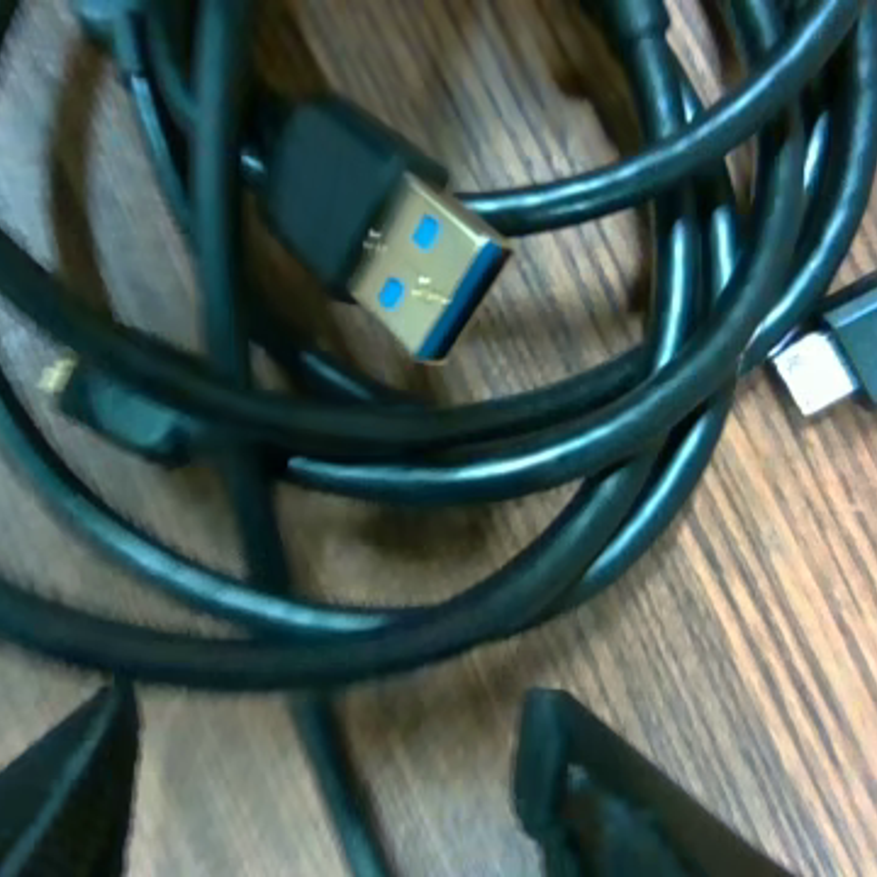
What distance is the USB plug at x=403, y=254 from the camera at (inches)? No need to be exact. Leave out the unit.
3
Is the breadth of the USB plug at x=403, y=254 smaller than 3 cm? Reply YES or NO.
YES
